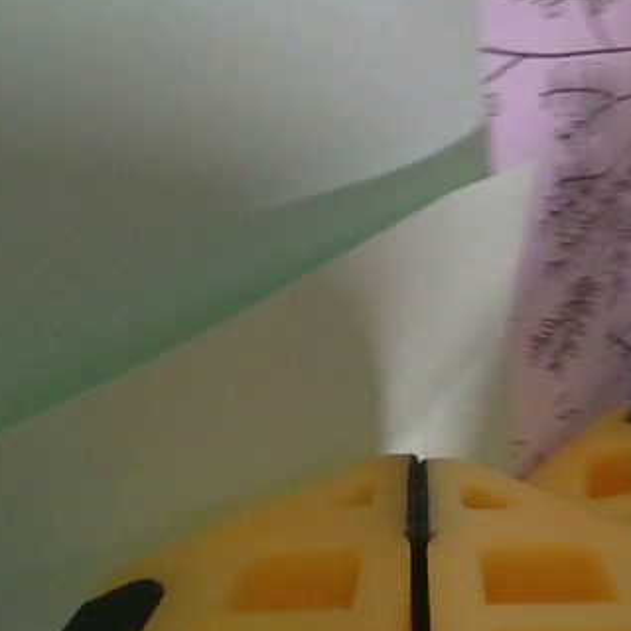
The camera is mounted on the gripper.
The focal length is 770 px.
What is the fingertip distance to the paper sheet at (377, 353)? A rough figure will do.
2 cm
